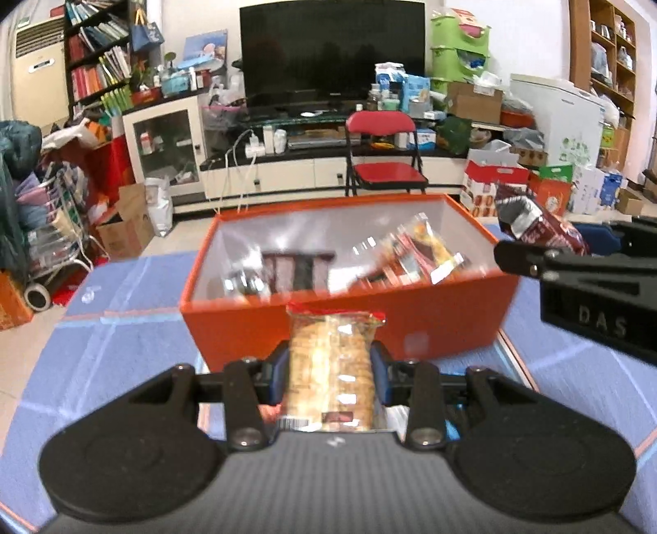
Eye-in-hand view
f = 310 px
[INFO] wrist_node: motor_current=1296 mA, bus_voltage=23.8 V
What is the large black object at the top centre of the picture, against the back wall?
It is a flat-screen television.
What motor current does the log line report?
1296 mA
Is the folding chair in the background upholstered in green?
No, the folding chair has a red seat and a red backrest.
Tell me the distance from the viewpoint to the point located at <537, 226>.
around 0.136 meters
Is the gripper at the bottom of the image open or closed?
The gripper is open, with its jaws apart on either side of a packet.
